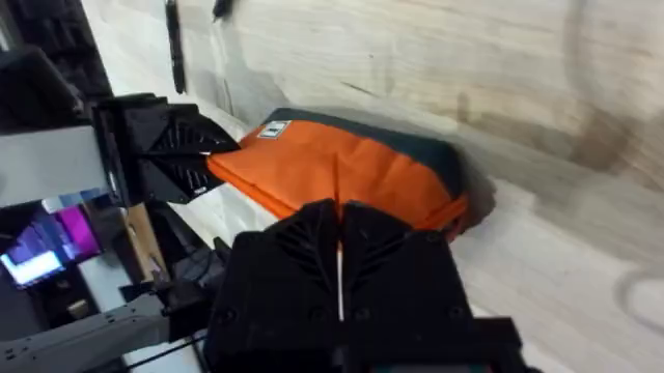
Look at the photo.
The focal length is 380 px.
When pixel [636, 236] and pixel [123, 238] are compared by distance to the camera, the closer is pixel [636, 236].
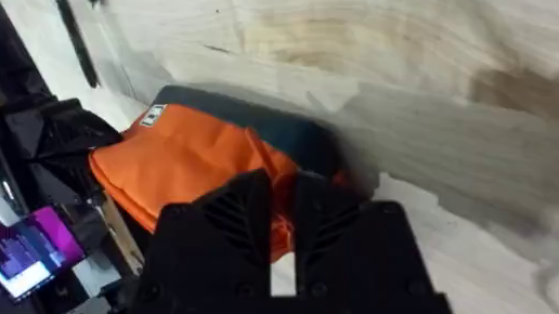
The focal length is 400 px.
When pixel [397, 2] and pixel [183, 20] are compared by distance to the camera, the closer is pixel [397, 2].
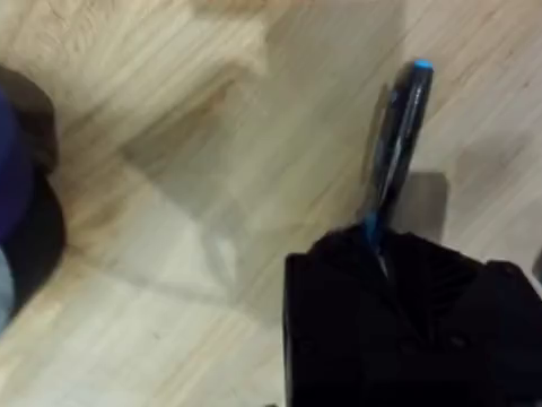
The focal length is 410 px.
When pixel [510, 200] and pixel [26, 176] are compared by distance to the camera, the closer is pixel [26, 176].
